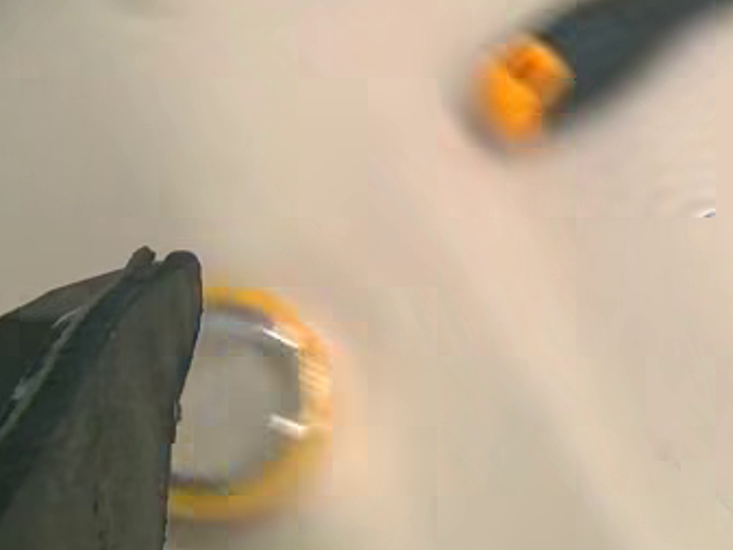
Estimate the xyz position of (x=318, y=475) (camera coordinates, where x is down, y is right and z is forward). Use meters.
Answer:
(0.039, -0.009, 0.176)

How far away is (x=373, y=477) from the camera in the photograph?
175mm

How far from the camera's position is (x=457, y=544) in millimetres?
170

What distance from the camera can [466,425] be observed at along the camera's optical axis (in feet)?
0.581

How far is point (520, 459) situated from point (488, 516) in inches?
0.50

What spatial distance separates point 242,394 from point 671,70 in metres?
0.125

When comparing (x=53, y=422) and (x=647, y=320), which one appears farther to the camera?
(x=647, y=320)

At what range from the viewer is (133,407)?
0.261 ft

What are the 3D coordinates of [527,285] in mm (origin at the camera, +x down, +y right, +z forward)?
(2, 35, 185)

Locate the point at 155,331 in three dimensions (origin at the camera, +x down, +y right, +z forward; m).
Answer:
(0.005, -0.021, 0.087)

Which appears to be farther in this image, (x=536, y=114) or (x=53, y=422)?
(x=536, y=114)

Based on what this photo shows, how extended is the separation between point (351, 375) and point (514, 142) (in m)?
0.065

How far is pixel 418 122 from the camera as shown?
199 millimetres

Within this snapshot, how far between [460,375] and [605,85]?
77mm

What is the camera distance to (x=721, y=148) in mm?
191

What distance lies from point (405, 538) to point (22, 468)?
12.1 centimetres

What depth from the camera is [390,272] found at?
18.8cm

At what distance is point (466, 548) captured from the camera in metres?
0.169

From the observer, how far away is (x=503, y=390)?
7.03 inches

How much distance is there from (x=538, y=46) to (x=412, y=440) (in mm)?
94
